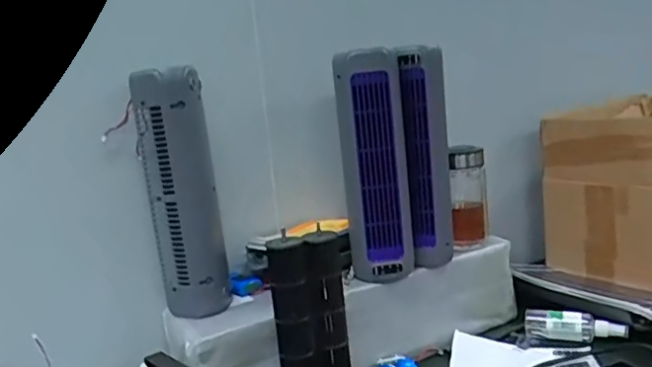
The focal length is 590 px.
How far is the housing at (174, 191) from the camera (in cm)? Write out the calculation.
Endpoints: (162, 71), (199, 318)
Physical size ≈ 31.1 cm
Apparent size = √((199 − 162)² + (318 − 71)²) = 250 px
Depth = focal length × physical size ÷ apparent size = 590 × 31.1 ÷ 250 = 73.4 cm
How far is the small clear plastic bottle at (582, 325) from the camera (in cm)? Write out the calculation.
Endpoints: (523, 322), (629, 331)
Physical size ≈ 15.0 cm
Apparent size = √((629 − 523)² + (331 − 322)²) = 106 px
Depth = focal length × physical size ÷ apparent size = 590 × 15.0 ÷ 106 = 83.5 cm
